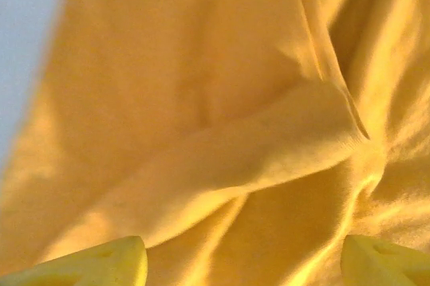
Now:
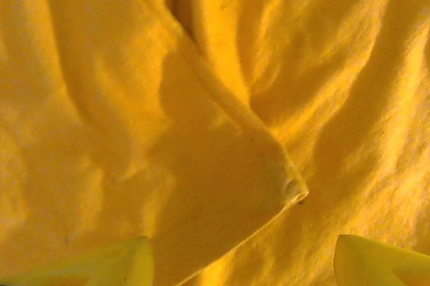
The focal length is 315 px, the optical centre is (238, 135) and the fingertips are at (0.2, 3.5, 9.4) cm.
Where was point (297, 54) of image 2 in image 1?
out of view
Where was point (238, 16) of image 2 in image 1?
[407, 67]
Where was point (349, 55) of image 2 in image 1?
out of view
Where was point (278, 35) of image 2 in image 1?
out of view
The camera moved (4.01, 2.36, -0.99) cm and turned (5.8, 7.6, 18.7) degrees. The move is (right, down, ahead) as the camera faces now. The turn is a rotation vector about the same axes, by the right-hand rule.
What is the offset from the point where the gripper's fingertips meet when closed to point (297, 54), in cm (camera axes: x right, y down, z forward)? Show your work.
In image 1: out of view, so can't triangulate
Estimated depth ≈ 14.2 cm
Right of the camera = (x - centre x) · depth / focal length = (297 - 238) · 14.2 / 315 = 2.7 cm
Down from the camera = (y - centre y) · depth / focal length = (54 - 135) · 14.2 / 315 = -3.7 cm
From the fingertips = (right, down, depth) - fingertips = (2.7, -3.7, 14.2) - (0.2, 3.5, 9.4) = (2.5, -7.2, 4.8) cm
Between the fingers? no
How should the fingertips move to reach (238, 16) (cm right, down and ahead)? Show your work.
In image 1: (407, 67)
Lens distortion: small
With the camera's turn undone = (407, 67) rotated by (-5.8, -7.6, -18.7) degrees = (331, 62)
Disparity in x = 331 - 238 = 93 px
Pixels from centre = 331 - 238 = 93 px
Depth = (focal length · move right - pixels from centre · move ahead) / disparity = (315 · 4.01 - 93 · (-0.99)) / 93 = (1263.15 - (-92.07)) / 93 = 1355.22 / 93 = 14.6 cm
Right of the camera = (x - centre x) · depth / focal length = (238 - 238) · 14.6 / 315 = 0.0 cm
Down from the camera = (y - centre y) · depth / focal length = (16 - 135) · 14.6 / 315 = -5.5 cm
From the fingertips = (right, down, depth) - fingertips = (0.0, -5.5, 14.6) - (0.2, 3.5, 9.4) = (-0.2, -9.0, 5.2) cm
Between the fingers? no
